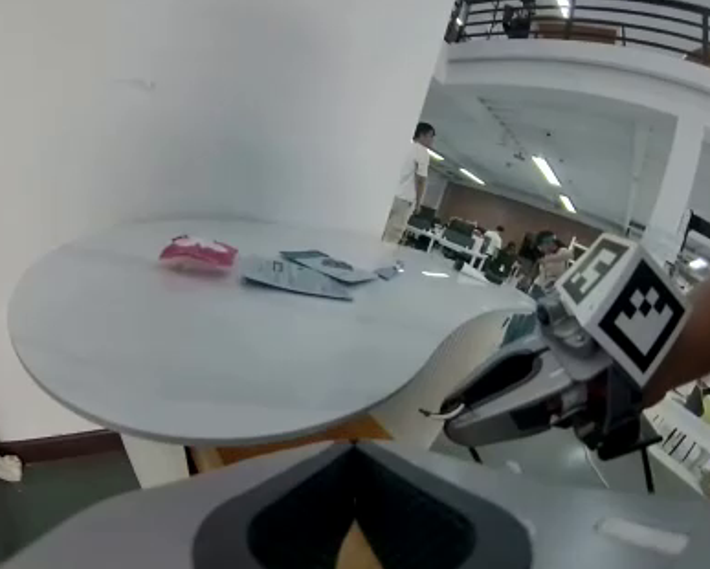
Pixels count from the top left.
The point at (457, 199) sits deeper in the scene than the point at (549, 103), by 3.33 metres.
The camera is separated from the point at (283, 303) by 0.31 metres.
In the comparison between the point at (483, 101) and the point at (255, 309), the closer to the camera is the point at (255, 309).
The point at (538, 223) appears at a camera distance of 5.04 metres.
From the viewpoint of this photo, the point at (386, 145) is 0.86 metres away.
